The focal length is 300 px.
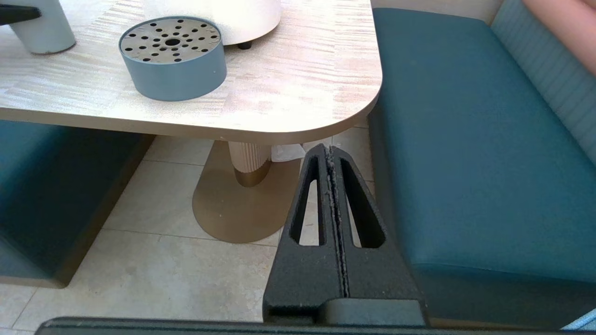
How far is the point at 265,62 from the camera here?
17.02 inches

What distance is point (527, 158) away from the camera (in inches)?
30.08

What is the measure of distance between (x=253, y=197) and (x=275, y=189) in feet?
0.325

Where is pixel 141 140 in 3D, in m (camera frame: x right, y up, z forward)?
(-0.657, 0.121, 1.239)

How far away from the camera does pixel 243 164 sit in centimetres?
113.8

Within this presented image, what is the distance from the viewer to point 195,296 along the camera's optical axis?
37.39 inches

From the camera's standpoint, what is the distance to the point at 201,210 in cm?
114.5

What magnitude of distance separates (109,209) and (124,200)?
6.8 centimetres

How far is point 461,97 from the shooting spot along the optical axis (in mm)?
916

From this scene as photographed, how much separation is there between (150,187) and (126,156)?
14.9 centimetres

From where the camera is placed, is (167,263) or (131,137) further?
(131,137)

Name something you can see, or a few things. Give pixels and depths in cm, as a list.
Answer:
- teal bench seat (466,153): 76.2 cm

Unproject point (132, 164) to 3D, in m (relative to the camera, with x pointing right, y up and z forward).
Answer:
(-0.670, 0.019, 1.196)

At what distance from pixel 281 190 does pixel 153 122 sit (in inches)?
35.35

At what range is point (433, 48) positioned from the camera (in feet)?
3.644

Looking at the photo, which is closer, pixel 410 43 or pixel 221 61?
pixel 221 61

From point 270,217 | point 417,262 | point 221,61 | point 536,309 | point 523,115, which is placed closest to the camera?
point 221,61

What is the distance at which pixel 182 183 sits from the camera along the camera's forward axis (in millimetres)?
1219
